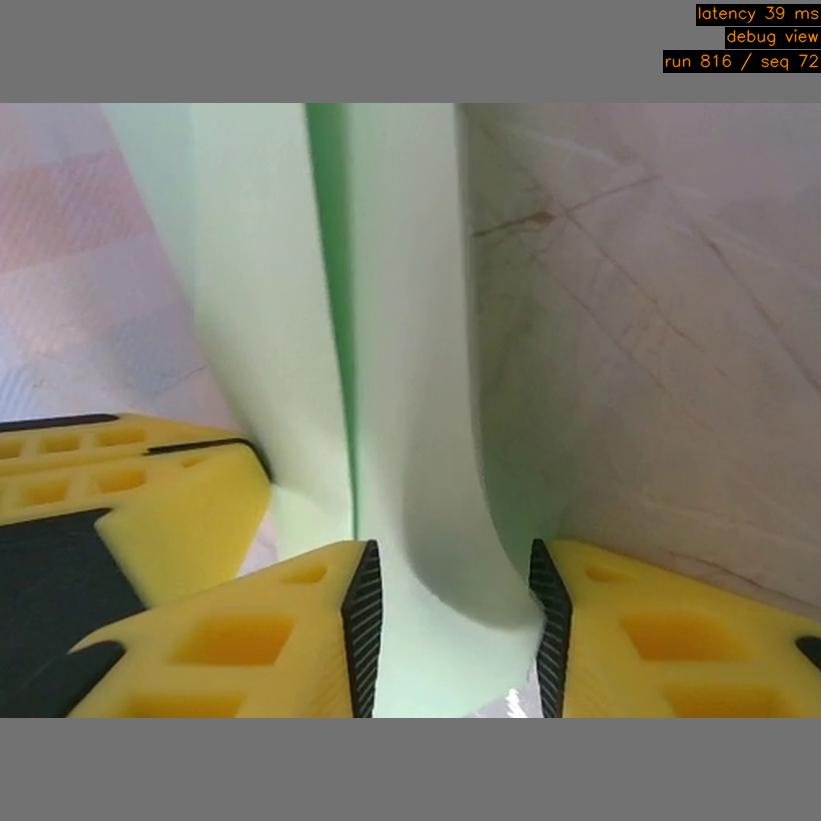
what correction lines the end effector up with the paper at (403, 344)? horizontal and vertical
Left: 0.01 m; up: 0.03 m.

